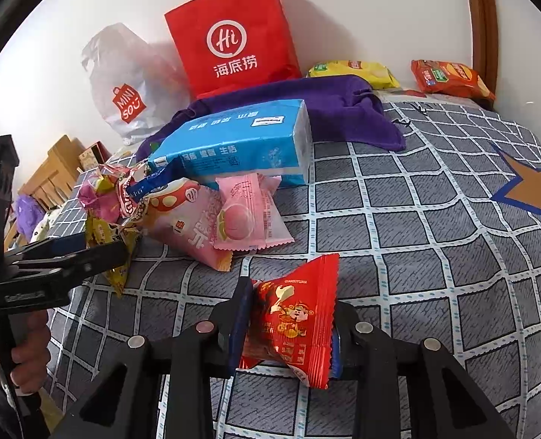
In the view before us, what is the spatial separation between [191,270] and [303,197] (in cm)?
10.6

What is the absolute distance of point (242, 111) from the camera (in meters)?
0.214

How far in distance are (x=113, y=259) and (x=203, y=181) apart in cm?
11.3

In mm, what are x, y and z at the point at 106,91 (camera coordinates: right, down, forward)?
(-403, -312, 390)

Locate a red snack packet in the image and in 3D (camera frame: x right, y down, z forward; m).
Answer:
[295, 318], at (0.009, 0.038, 0.083)

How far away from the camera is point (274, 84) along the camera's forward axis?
39.4cm

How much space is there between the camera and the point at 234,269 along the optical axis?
0.495ft

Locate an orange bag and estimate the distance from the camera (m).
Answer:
(448, 79), 0.298 m

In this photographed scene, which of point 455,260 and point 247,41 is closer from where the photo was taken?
point 455,260

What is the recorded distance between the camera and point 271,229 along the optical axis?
0.520 feet

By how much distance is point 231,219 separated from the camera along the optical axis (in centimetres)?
15.6

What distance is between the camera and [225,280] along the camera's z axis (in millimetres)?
145

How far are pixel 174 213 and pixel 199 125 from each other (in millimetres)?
116

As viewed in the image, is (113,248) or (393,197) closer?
(113,248)

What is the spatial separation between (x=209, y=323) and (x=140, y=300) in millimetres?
108

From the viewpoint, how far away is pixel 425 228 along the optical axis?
0.137 meters

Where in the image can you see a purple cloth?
(339,108)

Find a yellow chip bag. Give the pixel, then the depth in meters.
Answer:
[355,70], 0.361 meters

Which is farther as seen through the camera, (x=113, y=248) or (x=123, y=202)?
(x=123, y=202)

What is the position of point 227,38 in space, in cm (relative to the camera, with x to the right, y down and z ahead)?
(-8.9, -35.0, 34.1)

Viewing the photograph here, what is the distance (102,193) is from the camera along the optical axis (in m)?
0.233

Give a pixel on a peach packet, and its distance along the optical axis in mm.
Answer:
[246,214], 156 mm
